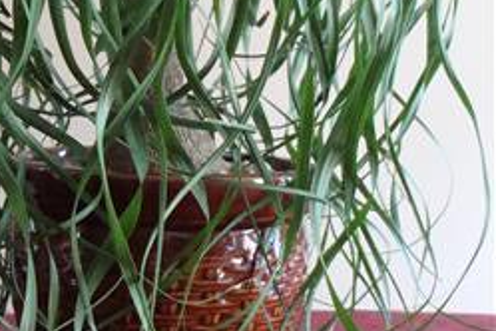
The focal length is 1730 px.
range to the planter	1.161 metres
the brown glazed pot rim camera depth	1.143 metres
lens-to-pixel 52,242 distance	1.177 metres
